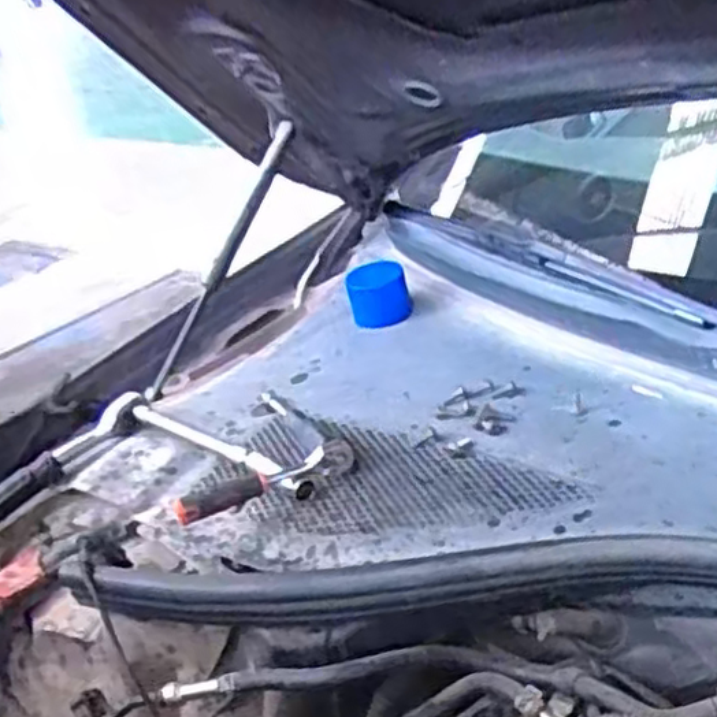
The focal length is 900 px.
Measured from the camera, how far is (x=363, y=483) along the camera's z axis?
712mm

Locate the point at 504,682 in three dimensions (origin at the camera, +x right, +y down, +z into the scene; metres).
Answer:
(0.106, 0.236, 0.625)

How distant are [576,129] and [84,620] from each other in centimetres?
104.5

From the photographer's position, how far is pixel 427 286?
103.1cm

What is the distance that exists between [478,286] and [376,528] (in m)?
0.41

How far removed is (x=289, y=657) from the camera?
621mm

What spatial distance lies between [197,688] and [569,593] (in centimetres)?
28.0

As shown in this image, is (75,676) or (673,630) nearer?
(673,630)

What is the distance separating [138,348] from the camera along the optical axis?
3.277 feet

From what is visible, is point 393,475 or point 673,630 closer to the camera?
point 673,630

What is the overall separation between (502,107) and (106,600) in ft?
1.86

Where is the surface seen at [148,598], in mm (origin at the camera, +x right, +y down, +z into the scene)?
(-156, 180, 665)

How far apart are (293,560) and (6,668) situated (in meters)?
0.27

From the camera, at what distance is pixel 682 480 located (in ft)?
2.16

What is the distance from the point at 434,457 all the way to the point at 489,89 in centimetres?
34.8

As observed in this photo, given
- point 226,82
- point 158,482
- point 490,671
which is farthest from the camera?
point 226,82

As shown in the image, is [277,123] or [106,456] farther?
[277,123]

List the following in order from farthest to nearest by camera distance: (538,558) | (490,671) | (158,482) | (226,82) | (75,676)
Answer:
1. (226,82)
2. (158,482)
3. (75,676)
4. (490,671)
5. (538,558)

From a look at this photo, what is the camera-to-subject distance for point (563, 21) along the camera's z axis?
0.73 meters

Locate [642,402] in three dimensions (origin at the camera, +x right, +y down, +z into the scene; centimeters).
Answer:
(23.9, 3.9, 74.6)

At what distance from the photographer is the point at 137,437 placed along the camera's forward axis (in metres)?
0.85

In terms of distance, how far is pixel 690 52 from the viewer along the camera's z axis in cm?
68.9

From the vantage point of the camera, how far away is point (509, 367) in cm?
82.3
